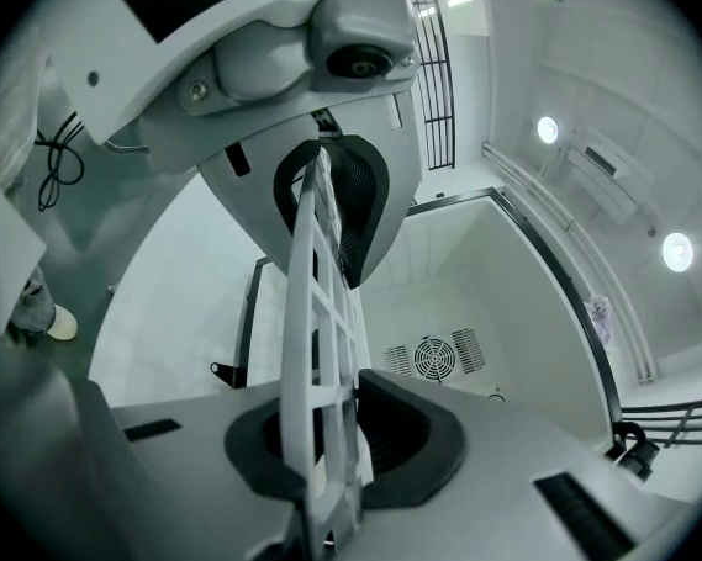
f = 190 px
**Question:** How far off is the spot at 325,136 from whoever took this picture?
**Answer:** 7 centimetres

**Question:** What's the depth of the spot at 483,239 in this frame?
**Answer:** 29 centimetres

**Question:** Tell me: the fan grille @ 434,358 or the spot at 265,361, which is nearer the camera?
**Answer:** the spot at 265,361

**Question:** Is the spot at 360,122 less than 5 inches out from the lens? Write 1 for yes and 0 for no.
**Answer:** 1

